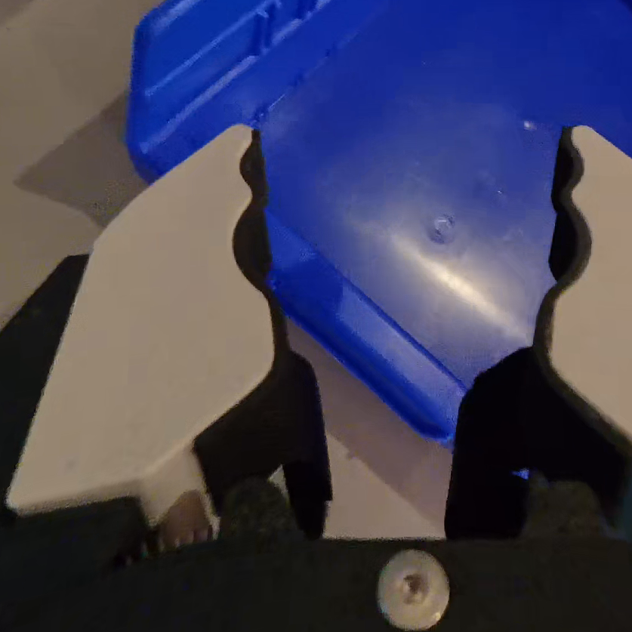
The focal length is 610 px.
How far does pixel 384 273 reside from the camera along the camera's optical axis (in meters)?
0.260

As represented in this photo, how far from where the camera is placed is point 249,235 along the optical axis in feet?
0.328

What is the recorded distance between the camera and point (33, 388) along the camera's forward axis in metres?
0.081

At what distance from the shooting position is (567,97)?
284mm

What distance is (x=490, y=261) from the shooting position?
269 mm

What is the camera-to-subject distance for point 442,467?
258 mm

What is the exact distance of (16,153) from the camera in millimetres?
241

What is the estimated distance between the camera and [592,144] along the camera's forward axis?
10.6 cm

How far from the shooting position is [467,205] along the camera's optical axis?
26.9 cm

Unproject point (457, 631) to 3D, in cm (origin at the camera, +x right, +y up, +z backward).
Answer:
(1.2, -2.3, -5.4)
